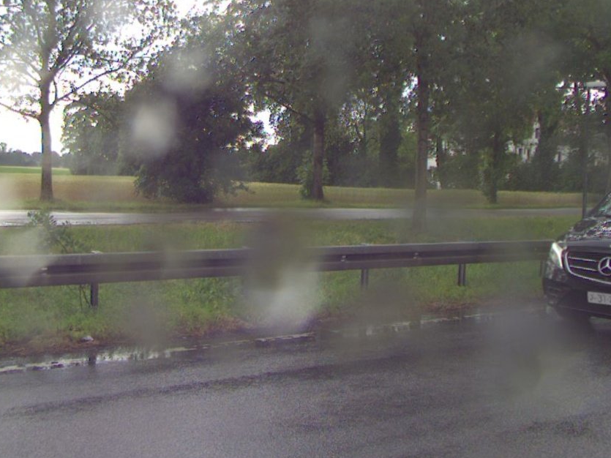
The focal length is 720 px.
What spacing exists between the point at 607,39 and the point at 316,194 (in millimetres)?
13030

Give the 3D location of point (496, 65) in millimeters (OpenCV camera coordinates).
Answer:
(5277, -4465, 21503)

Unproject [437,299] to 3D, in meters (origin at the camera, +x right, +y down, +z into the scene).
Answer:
(1.60, 0.85, 9.65)

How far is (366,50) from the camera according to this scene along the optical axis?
23.1 m

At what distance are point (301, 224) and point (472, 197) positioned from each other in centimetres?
2759

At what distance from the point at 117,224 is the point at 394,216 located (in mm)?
10504

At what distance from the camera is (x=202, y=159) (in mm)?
30389

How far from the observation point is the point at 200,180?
103 feet

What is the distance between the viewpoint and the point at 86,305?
23.8 ft

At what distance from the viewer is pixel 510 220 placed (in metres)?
27.0

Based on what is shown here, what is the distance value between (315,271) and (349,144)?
226 ft

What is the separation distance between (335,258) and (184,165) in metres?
20.0

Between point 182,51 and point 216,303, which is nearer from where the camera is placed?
point 216,303

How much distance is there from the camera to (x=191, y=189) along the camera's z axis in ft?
99.5

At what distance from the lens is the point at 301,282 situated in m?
10.8

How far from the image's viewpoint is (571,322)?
30.1ft

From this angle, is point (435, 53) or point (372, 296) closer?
point (372, 296)

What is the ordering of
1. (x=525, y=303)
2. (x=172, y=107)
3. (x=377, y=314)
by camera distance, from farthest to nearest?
(x=172, y=107) > (x=525, y=303) > (x=377, y=314)

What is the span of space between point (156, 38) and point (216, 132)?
4239 millimetres

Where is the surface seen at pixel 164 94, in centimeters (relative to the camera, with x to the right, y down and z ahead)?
(-556, -512, 2776)

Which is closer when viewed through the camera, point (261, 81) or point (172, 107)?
point (172, 107)

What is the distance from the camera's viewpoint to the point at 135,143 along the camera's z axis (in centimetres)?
2909

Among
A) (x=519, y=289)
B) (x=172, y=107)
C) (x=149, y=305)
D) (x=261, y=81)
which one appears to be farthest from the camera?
(x=261, y=81)
